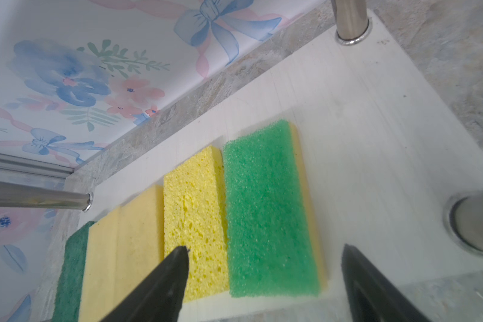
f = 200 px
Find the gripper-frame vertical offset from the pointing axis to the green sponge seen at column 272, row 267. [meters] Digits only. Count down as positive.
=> 0.045
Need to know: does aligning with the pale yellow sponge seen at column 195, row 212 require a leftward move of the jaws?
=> Yes.
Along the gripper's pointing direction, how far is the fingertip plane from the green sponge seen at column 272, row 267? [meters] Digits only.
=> 0.024
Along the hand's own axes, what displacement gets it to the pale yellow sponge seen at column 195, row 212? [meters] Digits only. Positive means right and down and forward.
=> (-0.064, 0.055, 0.083)
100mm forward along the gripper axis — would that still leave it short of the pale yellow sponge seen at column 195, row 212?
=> No.
